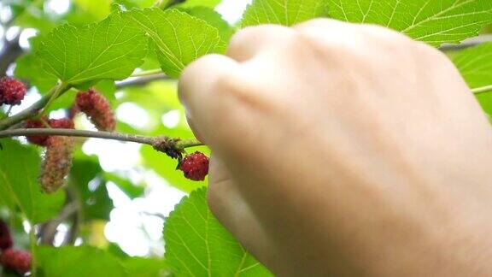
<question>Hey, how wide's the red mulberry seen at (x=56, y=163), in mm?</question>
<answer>13</answer>
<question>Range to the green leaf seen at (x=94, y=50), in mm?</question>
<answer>458</answer>
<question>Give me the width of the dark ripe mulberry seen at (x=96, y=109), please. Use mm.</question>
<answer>12</answer>
